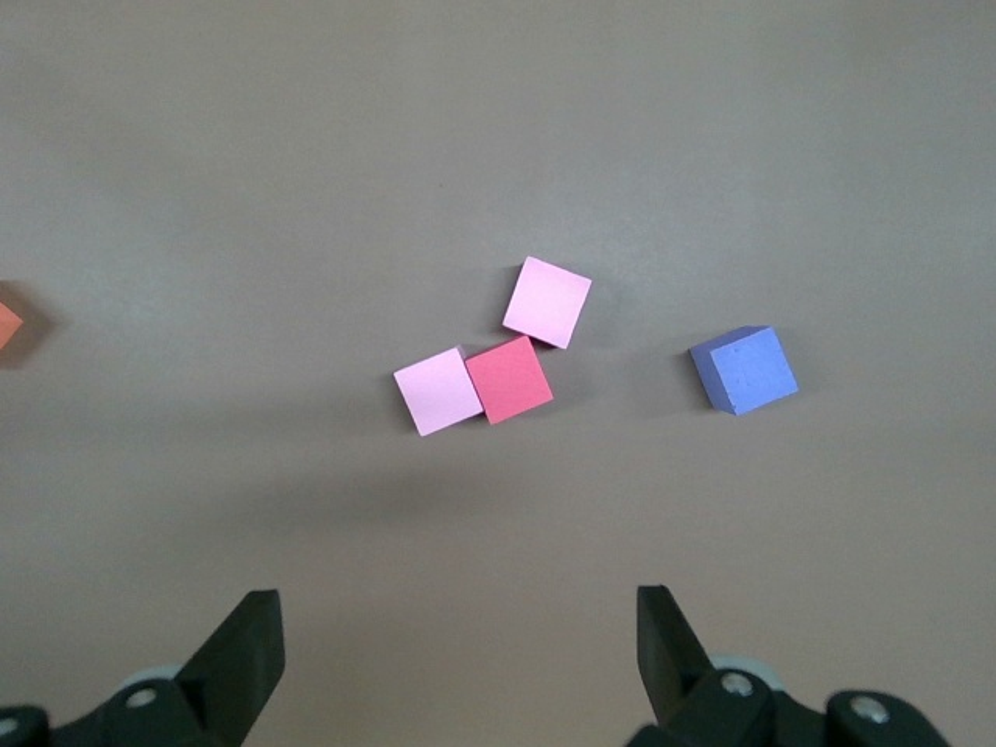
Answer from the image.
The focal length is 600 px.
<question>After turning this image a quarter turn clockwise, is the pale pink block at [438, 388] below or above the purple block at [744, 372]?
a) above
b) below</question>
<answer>a</answer>
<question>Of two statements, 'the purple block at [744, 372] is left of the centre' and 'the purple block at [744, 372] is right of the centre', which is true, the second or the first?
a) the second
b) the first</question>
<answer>a</answer>
